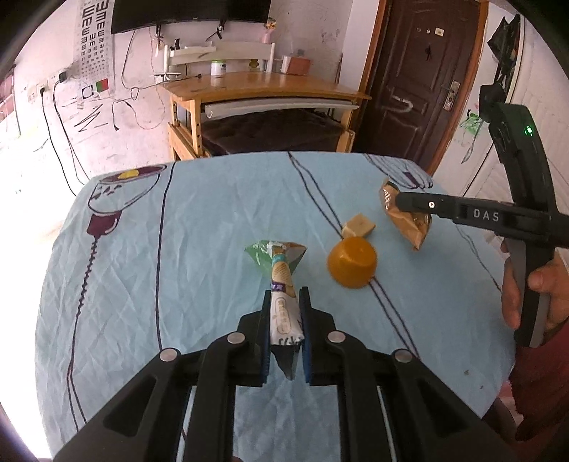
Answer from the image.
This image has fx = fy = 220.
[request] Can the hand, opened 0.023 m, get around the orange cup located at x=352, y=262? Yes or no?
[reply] no
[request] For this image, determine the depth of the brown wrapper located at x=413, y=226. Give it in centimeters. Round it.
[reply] 18 cm
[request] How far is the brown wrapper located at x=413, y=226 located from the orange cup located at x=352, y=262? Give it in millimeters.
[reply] 81 mm
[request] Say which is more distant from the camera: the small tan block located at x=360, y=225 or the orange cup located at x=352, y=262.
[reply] the small tan block
